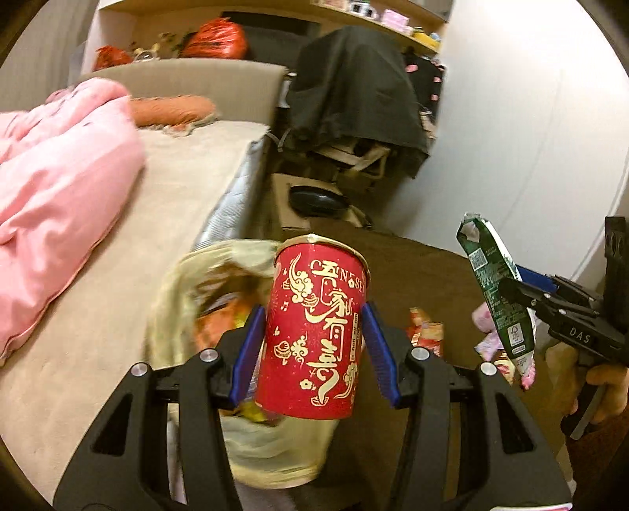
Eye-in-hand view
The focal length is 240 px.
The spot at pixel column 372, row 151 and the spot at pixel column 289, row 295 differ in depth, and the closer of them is the spot at pixel column 289, row 295.
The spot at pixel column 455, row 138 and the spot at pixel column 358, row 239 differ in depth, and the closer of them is the spot at pixel column 358, row 239.
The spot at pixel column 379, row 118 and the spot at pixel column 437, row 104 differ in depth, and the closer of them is the spot at pixel column 379, row 118.
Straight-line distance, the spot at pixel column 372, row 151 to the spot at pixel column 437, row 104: 66 cm.
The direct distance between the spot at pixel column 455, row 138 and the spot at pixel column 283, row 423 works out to 140 cm.
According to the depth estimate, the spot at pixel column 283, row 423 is 18 cm from the camera.
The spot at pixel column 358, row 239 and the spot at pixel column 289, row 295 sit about 35 cm from each other.
